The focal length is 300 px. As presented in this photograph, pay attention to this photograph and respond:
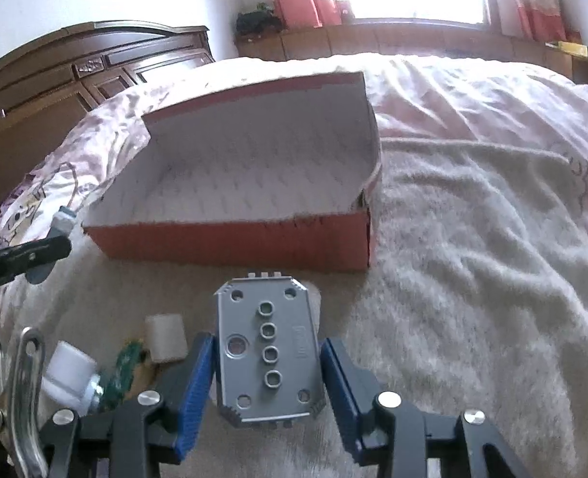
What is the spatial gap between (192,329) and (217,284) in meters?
0.040

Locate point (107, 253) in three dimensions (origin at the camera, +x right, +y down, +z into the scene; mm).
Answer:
(-196, 11, 268)

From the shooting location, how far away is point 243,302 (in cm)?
12.1

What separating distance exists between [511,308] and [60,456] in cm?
22.3

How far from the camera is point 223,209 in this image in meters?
0.279

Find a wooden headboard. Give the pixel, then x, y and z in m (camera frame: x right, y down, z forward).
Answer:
(50, 81), at (-0.956, -0.688, 0.768)

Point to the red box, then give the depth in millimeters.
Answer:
[239,245], 204 millimeters

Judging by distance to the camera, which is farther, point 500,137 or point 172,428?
point 500,137

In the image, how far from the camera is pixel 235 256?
0.709 feet

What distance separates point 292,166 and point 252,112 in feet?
0.231

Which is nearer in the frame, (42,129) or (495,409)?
(495,409)

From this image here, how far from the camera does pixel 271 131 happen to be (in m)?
0.294

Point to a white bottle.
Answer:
(68,376)

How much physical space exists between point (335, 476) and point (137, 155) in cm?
37.8

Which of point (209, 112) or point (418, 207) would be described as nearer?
point (418, 207)

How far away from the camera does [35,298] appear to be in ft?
0.810

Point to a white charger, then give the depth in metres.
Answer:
(165, 338), 0.164 metres

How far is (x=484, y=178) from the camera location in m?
0.235

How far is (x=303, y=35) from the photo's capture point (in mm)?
1966

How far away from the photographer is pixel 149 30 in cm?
120.5

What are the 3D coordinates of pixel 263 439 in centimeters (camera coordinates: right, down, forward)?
(-1.4, 10.9, 13.4)
